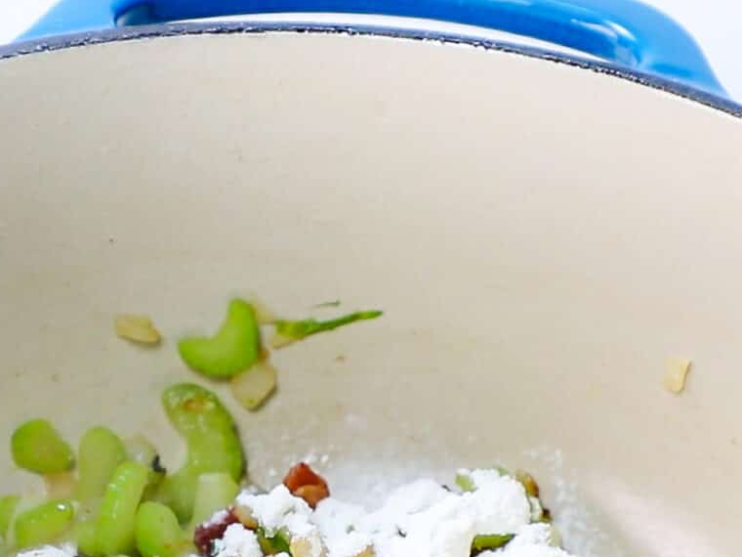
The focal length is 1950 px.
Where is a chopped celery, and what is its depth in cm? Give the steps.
Location: (199, 443)
Opposite edges: (188, 519), (204, 388)
Size in pixels = sqrt((204 - 188)^2 + (519 - 388)^2) = 132 px
Physical size: about 2.6 cm
Depth = focal length * physical size / size in pixels = 1950 * 2.6 / 132 = 38.4 cm
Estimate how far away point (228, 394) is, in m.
0.394
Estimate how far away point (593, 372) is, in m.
0.379
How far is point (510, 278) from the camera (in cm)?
38.2
